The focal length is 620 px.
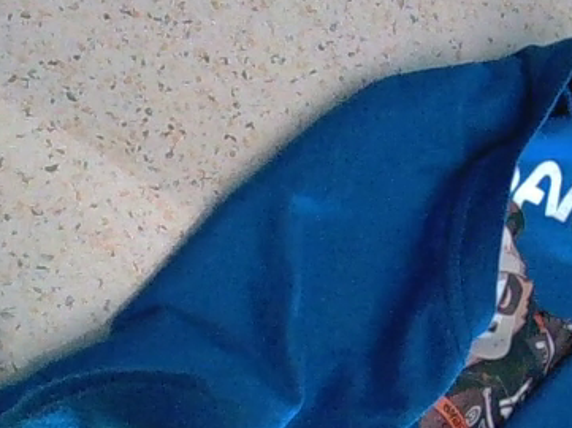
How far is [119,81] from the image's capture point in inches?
8.54

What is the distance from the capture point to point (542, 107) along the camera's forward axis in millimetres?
291

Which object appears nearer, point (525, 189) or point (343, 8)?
point (343, 8)

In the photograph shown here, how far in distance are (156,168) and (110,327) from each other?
0.060 m

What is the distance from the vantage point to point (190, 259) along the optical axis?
223 mm

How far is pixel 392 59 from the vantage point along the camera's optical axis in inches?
11.37

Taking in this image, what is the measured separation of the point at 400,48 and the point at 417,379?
0.480ft

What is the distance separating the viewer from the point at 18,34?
0.198 meters

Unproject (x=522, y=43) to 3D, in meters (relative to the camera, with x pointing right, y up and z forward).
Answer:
(0.119, 0.086, 0.338)

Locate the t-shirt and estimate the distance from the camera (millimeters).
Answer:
[327, 284], 249 millimeters

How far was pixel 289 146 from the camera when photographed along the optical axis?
25.1cm

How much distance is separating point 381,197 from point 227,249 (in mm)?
73

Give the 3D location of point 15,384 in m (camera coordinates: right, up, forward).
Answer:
(-0.088, -0.056, 0.189)

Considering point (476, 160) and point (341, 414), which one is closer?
point (341, 414)

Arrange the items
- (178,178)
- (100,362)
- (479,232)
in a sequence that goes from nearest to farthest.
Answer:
(100,362) < (178,178) < (479,232)

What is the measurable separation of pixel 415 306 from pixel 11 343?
16.0cm

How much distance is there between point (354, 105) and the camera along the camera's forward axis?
264mm

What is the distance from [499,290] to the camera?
31.8 centimetres
